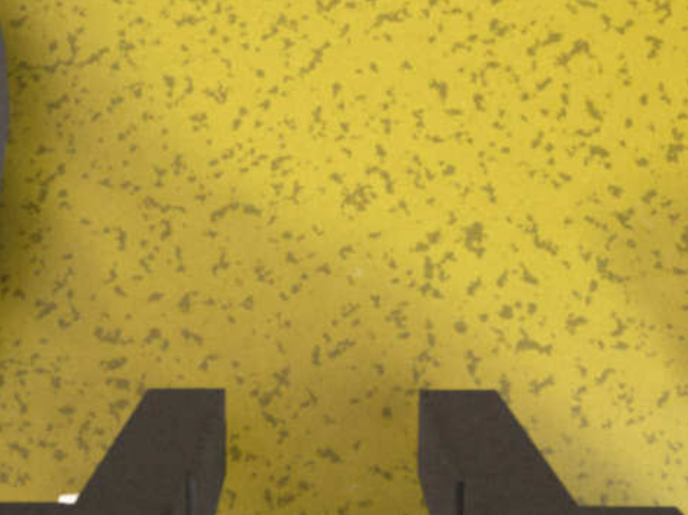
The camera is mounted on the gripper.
[request] distance from camera to the surface at (62, 390)?
[reply] Its depth is about 0.158 m.
[request] Tell me how far into the scene the surface at (552, 321) sits, measured from the camera.
[reply] I'd say 0.162 m.
[request] How far is the surface at (72, 429) to the surface at (62, 390)?
[reply] roughly 0.009 m
